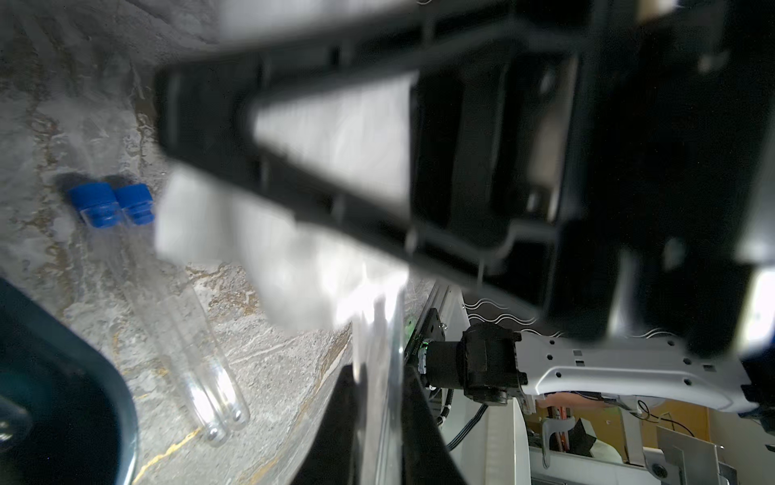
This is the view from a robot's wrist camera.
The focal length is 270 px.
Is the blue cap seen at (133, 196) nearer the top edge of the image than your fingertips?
yes

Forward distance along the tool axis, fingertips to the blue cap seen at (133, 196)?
0.081m

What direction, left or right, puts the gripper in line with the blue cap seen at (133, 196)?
left

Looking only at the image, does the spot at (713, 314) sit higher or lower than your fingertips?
higher

